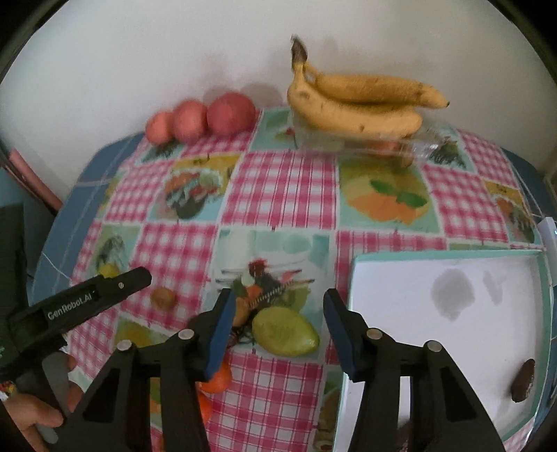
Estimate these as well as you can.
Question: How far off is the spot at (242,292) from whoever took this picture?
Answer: 18.6 cm

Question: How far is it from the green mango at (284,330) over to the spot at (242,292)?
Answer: 6.3 cm

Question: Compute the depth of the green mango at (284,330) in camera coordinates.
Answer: 13.7 cm

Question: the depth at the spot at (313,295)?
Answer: 17.5 cm

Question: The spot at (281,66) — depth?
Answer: 25.9 cm

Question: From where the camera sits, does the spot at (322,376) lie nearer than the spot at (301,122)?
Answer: yes

